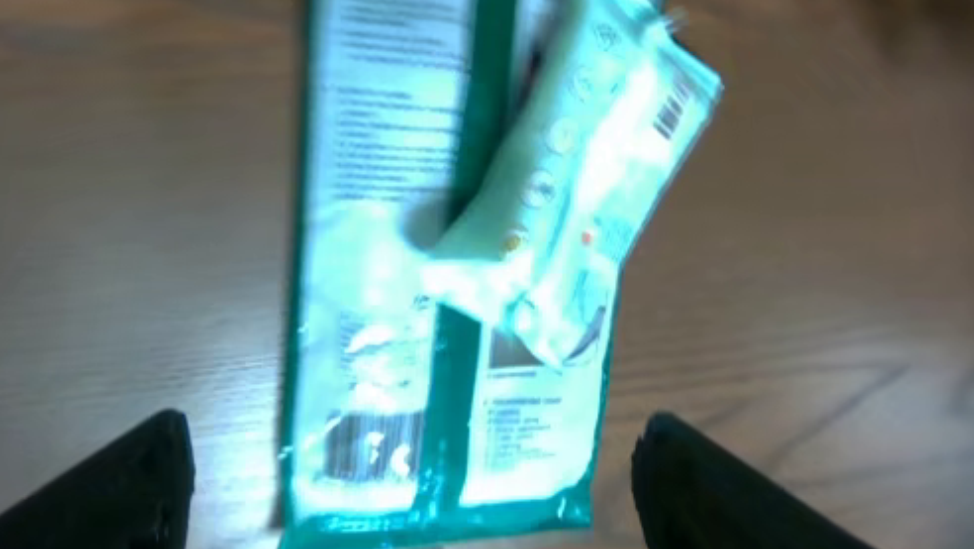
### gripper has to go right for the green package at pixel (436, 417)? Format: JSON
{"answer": true}

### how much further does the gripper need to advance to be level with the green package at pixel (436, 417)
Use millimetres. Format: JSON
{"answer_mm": 119}

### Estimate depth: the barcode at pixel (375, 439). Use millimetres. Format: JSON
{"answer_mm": 244}

